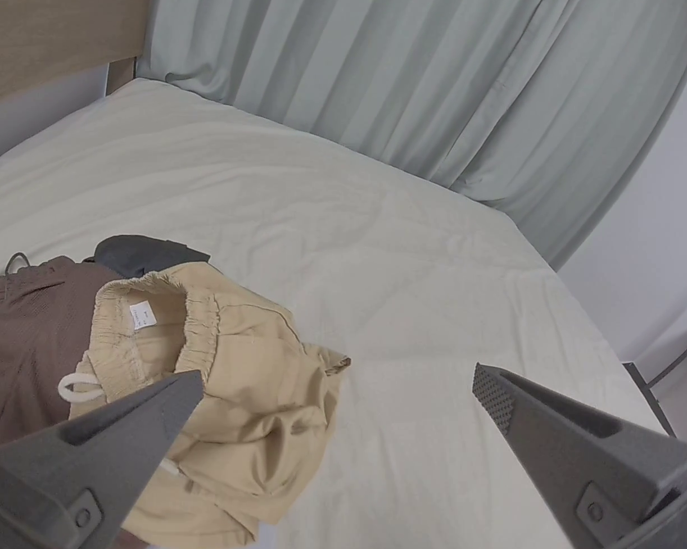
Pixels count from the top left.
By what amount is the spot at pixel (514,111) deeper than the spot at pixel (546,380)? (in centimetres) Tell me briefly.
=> Close to 55.2 cm.
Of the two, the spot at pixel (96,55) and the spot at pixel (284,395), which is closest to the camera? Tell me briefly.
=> Going with the spot at pixel (284,395).
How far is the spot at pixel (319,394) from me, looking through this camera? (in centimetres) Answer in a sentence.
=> The spot at pixel (319,394) sits about 30.1 cm away.
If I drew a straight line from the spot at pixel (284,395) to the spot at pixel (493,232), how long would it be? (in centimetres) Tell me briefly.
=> Roughly 120.6 cm.
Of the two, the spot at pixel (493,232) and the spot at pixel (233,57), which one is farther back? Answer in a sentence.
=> The more distant is the spot at pixel (493,232).
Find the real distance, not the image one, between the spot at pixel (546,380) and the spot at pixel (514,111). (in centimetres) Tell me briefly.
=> About 120.2 cm apart.
